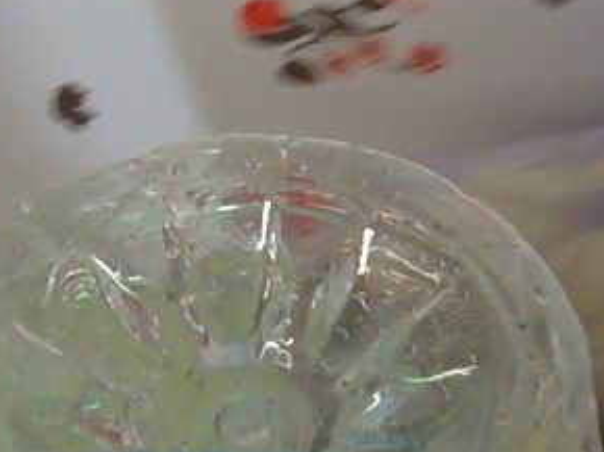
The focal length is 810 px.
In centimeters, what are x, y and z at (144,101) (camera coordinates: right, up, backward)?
(-10.7, 8.5, -53.9)

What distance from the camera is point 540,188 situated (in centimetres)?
36.3

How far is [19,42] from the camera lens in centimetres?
52.7

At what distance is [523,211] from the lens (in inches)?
14.68

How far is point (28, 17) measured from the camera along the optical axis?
1.673ft

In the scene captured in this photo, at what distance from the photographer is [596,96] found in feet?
1.50

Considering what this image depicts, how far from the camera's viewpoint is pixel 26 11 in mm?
506

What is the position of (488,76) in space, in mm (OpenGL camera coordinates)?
(104, 85, -464)

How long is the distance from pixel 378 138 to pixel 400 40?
0.07m

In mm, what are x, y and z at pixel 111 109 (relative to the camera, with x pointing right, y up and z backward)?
(-133, 81, -553)

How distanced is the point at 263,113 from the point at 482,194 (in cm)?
20.3

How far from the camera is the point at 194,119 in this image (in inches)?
21.31

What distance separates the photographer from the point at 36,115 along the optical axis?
1.884 ft

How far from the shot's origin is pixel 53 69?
53.7cm
